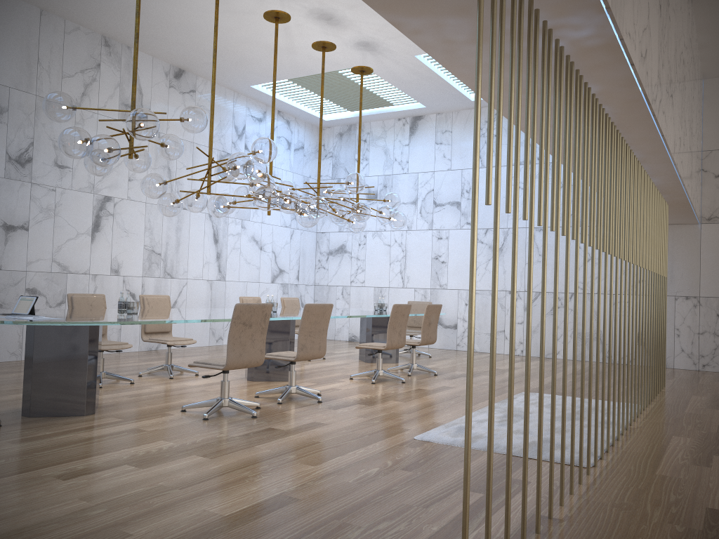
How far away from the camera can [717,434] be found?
212 inches

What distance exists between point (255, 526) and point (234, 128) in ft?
34.1

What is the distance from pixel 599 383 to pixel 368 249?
6.65 meters

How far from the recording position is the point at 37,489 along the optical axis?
3.35 metres

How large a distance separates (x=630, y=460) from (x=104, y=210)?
27.4 feet

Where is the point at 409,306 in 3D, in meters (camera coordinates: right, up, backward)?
(0.64, -0.47, -8.02)

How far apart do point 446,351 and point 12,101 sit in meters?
8.59

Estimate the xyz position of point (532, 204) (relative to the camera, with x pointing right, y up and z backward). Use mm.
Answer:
(784, 294, -2821)

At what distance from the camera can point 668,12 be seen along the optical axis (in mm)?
5349

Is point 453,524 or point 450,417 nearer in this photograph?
point 453,524

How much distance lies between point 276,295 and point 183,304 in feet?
8.77

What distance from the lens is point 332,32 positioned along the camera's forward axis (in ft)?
30.6

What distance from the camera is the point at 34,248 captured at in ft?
29.0

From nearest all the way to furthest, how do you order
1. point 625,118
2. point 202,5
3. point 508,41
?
point 508,41 → point 625,118 → point 202,5

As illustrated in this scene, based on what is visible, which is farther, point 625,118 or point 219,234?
point 219,234

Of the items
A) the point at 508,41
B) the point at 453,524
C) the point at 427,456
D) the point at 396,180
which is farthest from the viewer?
the point at 396,180

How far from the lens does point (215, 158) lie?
11869 millimetres

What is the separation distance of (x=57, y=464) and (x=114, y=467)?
0.36 m

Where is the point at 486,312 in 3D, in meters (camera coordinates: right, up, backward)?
(2.55, -0.87, -12.52)

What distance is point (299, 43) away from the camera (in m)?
9.78

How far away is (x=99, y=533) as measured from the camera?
9.18ft

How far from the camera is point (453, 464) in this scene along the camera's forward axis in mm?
4147

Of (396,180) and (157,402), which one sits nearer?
(157,402)
